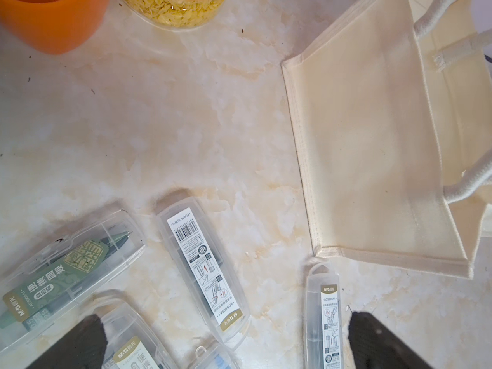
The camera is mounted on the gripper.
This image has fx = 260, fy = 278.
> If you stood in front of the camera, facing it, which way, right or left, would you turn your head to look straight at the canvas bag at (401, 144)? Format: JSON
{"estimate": "left"}
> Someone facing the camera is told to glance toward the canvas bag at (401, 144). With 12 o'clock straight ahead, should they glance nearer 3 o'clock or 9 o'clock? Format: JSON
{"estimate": "9 o'clock"}
